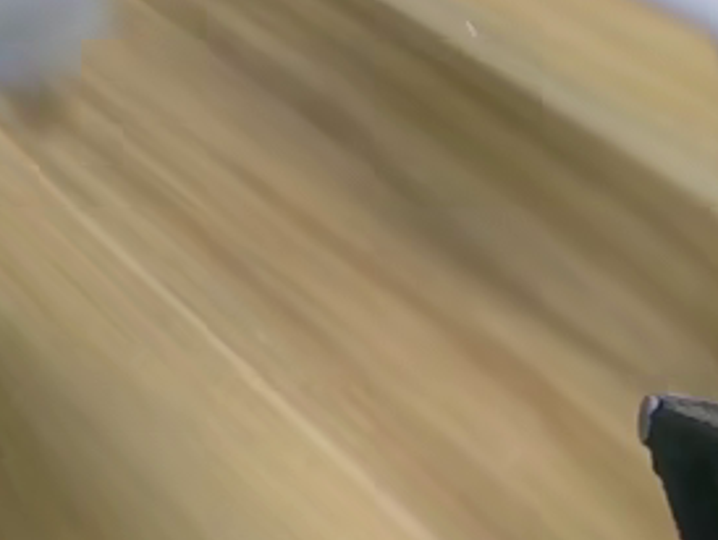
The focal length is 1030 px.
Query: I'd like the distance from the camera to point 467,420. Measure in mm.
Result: 310 mm
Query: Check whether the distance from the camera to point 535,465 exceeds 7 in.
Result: yep
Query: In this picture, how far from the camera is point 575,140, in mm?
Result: 353 mm
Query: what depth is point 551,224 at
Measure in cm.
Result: 33.8 cm
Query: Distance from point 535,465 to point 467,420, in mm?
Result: 23 mm
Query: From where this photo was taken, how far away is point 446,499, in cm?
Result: 29.9 cm
